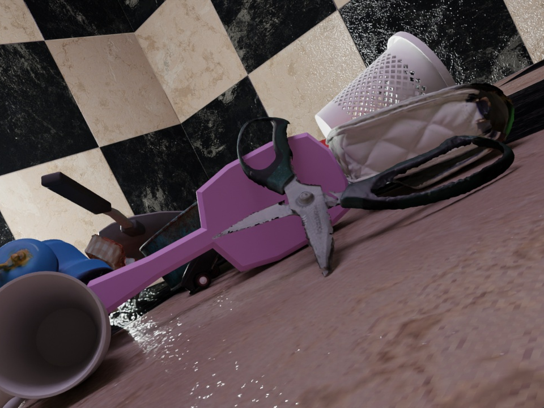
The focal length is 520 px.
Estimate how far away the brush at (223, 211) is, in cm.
43.6
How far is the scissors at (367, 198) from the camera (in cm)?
37.0
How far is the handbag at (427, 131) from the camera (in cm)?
49.7
